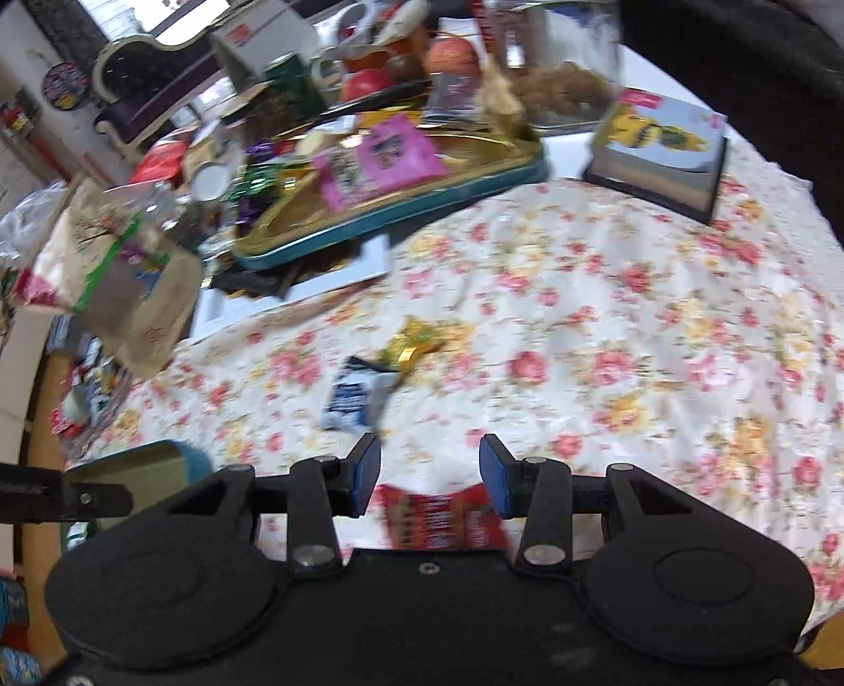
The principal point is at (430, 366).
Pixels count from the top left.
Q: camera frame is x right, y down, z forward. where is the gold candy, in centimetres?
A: (-1.2, -0.2, 28.1)
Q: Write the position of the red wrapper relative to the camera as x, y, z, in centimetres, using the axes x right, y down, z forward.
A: (0.6, 9.1, 20.0)
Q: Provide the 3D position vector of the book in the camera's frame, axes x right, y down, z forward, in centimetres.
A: (19.1, -15.5, 25.5)
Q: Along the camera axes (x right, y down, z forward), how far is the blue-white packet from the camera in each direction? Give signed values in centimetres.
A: (-5.2, 3.3, 26.0)
